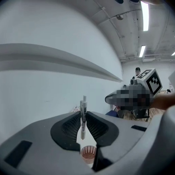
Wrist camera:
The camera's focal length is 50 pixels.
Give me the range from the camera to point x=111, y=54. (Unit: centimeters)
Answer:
152.5 cm
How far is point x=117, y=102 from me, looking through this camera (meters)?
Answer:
0.152 m
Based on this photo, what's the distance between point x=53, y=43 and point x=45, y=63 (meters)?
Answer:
0.201 m
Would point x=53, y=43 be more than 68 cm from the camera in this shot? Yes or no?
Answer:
no
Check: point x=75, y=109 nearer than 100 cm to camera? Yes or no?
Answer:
yes
